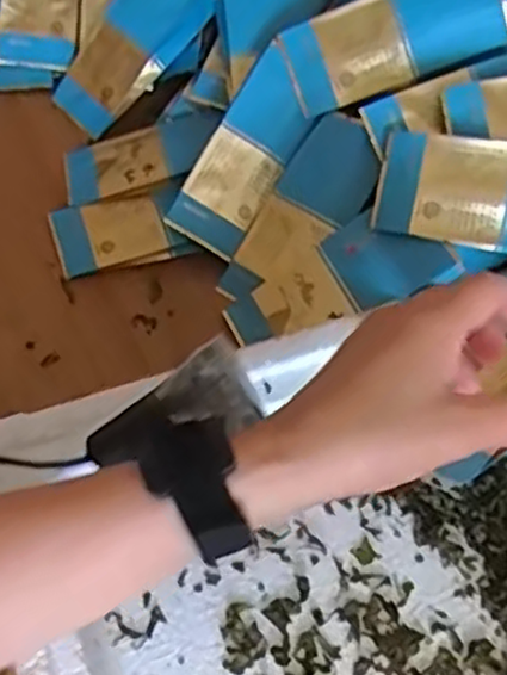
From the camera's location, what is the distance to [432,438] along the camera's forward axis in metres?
0.322

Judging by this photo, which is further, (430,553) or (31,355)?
(31,355)

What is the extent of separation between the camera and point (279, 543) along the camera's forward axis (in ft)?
1.328

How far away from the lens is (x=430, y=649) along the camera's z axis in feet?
1.268

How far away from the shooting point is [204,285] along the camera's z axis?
1.694ft

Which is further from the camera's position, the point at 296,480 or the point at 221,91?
the point at 221,91

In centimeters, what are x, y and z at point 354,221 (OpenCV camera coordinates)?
(5.7, -6.6, 48.0)

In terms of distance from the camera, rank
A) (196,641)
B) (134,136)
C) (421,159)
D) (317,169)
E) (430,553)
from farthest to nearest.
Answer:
(134,136) > (317,169) > (421,159) > (430,553) > (196,641)

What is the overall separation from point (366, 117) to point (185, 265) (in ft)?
0.459

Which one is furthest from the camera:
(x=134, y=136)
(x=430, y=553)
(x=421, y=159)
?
(x=134, y=136)

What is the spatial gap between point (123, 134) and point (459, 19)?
0.226 m

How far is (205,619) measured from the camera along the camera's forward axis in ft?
1.254

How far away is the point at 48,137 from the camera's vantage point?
575 millimetres

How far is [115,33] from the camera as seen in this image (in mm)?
576

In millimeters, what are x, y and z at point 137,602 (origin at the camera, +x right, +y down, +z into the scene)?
(-54, 124, 379)

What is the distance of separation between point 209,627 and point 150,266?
0.232 m

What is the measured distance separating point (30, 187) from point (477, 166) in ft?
0.923

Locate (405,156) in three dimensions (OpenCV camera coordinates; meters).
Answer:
(0.082, -0.099, 0.464)

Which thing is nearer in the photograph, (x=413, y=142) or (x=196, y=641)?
(x=196, y=641)

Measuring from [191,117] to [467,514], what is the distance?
0.318 metres

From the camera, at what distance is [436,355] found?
32.7cm

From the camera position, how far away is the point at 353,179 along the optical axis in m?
0.491

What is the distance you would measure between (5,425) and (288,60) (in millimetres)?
283
